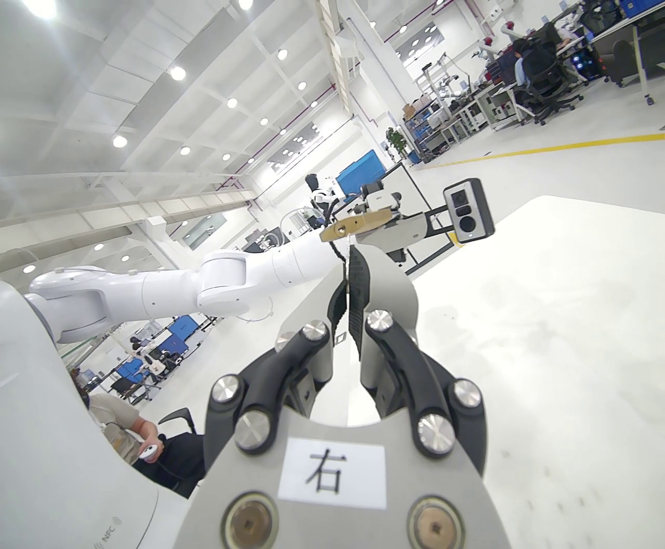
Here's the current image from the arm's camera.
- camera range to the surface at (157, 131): 3.82 m
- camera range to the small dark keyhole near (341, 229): 0.19 m
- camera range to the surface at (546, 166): 2.36 m
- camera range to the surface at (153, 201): 4.90 m
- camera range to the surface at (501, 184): 2.79 m
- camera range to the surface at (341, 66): 5.38 m
